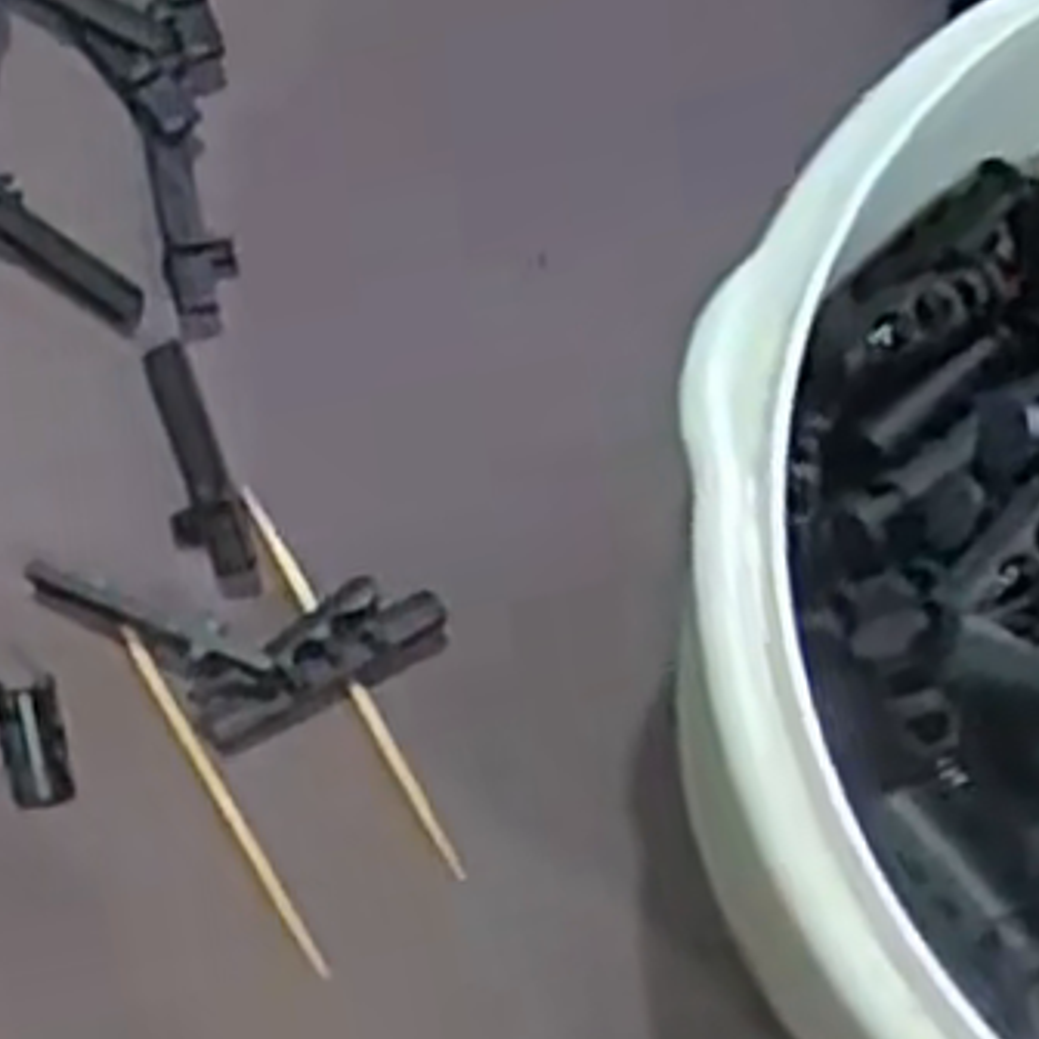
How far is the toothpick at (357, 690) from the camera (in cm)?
28.8
